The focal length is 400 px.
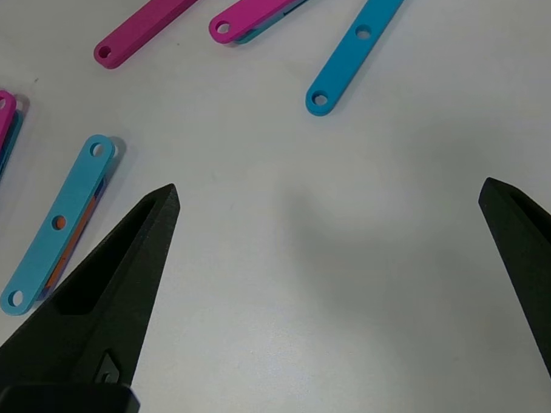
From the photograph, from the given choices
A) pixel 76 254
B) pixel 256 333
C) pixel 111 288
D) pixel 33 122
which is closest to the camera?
pixel 111 288

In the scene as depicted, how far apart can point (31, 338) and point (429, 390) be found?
19.2cm

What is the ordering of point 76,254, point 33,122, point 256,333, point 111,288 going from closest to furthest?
1. point 111,288
2. point 256,333
3. point 76,254
4. point 33,122

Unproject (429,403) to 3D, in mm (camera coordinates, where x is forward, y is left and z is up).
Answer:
(198, -80, -102)

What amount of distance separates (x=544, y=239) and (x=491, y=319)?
0.134 metres

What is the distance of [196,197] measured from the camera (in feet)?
0.805

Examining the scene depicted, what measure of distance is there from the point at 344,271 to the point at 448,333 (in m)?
0.063

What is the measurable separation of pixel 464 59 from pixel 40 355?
25.3 centimetres

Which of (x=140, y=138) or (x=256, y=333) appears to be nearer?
(x=256, y=333)

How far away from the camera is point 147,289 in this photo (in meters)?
0.102

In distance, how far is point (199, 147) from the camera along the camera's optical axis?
25.2 centimetres

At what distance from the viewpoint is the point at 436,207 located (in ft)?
0.716

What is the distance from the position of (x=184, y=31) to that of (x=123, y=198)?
0.120 meters

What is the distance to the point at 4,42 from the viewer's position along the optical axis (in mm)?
297

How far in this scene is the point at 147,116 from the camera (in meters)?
0.263

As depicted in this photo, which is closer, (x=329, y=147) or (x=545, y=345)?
(x=545, y=345)

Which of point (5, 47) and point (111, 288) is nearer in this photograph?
point (111, 288)

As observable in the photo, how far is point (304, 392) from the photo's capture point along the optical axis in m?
0.211

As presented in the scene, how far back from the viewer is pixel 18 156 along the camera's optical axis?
0.903ft

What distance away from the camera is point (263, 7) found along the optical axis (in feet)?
0.820

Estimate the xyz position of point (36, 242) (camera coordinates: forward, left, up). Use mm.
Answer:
(247, 144, -22)

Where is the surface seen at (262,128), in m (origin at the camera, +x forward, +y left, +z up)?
(0.247, 0.008, 0.048)

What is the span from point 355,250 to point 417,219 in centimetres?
3.9
